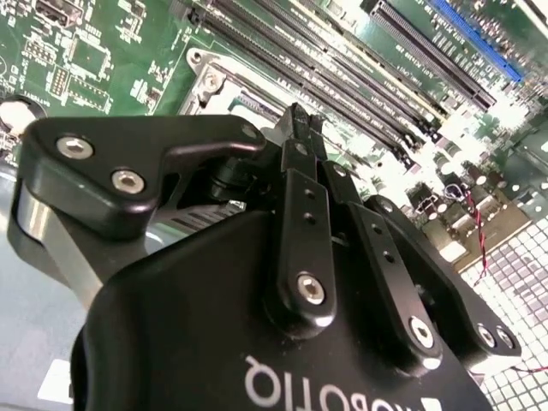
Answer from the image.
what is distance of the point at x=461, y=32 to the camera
16.9 cm

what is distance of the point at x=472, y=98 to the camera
18.2 cm

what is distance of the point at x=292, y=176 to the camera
10.4 cm

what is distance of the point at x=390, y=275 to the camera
8.6 cm

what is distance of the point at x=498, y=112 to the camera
19.8 cm

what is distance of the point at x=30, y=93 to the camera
18.0 cm

